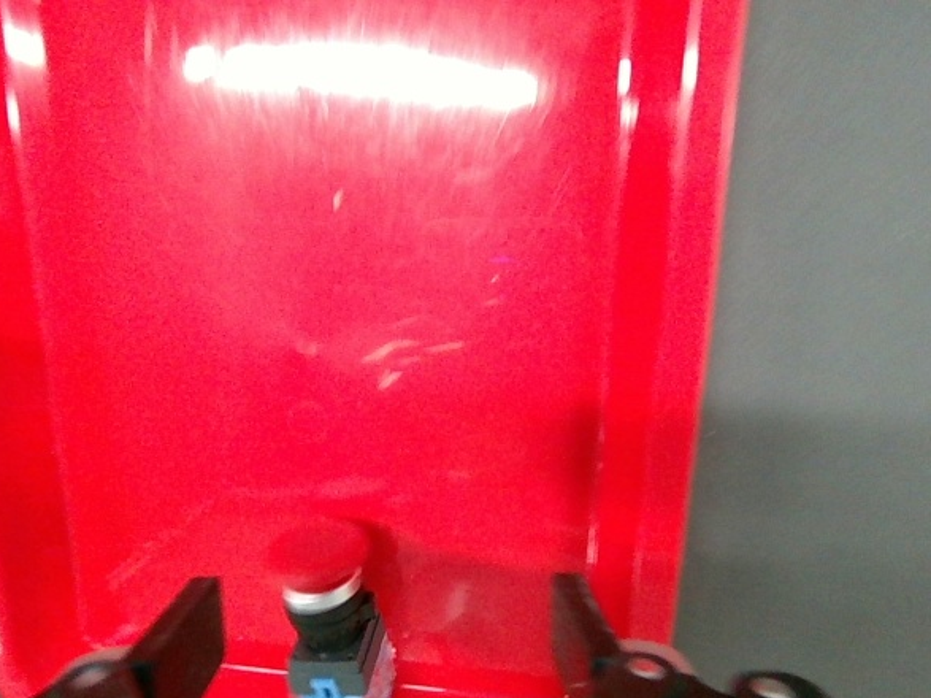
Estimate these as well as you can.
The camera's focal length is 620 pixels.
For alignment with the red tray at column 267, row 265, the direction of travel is left.
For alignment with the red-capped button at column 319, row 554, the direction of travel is left.
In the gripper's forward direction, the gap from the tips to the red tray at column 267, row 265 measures 6.5 cm.
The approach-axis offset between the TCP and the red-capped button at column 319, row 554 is 7.9 cm.
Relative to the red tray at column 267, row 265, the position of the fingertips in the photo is lower.
